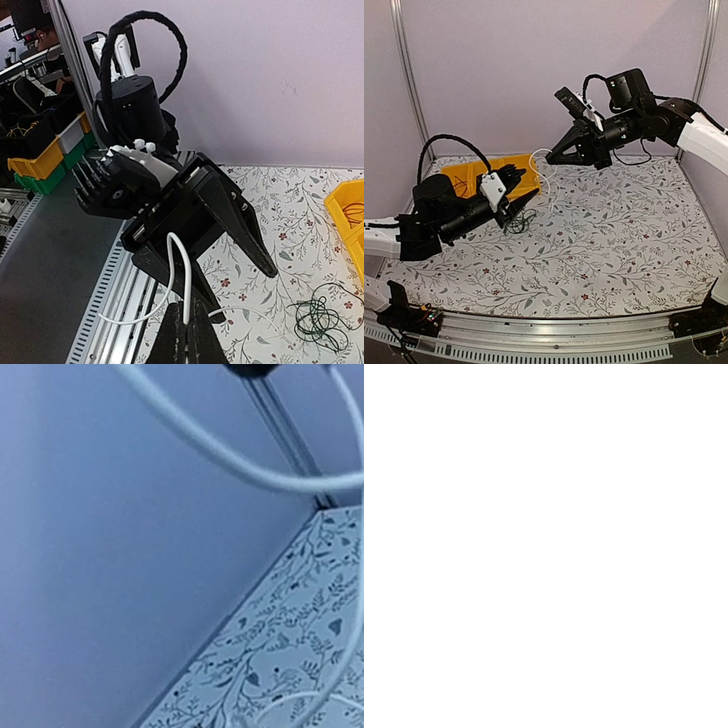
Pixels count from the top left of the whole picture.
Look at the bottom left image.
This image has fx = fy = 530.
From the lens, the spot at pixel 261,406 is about 89.6 cm away.
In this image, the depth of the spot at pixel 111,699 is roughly 70.3 cm.
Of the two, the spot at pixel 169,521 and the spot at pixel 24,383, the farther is the spot at pixel 169,521.
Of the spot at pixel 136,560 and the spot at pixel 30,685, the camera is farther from the spot at pixel 136,560.
